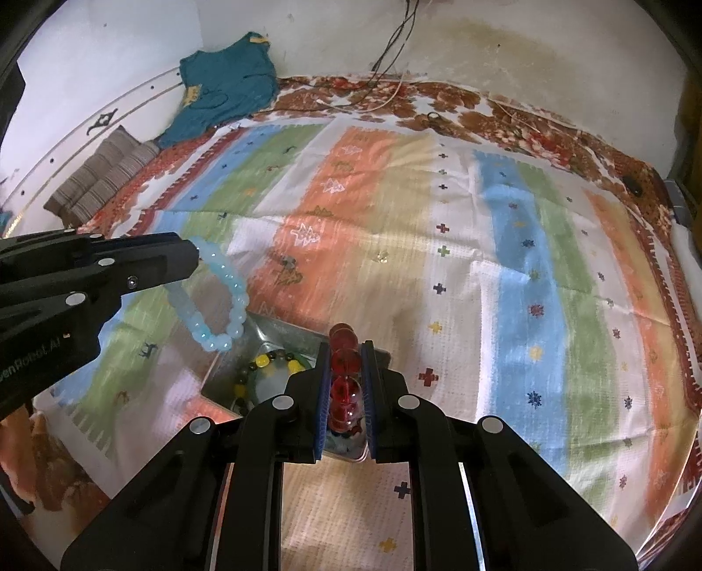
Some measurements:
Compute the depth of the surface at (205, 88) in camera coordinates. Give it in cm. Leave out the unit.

68.2

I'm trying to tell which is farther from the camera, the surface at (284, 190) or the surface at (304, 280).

surface at (284, 190)

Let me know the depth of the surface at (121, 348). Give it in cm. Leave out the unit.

26.4

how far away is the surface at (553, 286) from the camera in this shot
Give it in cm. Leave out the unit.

30.9

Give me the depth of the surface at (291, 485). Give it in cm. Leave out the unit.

19.0

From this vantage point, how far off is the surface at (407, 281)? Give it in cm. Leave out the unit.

32.8

